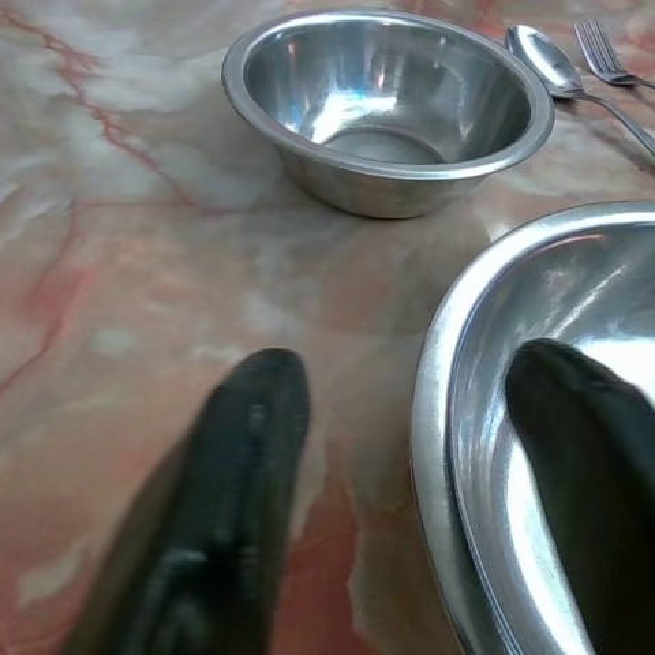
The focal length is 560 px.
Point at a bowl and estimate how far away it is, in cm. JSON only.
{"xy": [390, 109], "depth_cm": 23.5}
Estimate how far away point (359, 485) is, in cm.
14.4
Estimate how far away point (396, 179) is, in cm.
17.7
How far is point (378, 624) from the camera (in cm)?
12.4
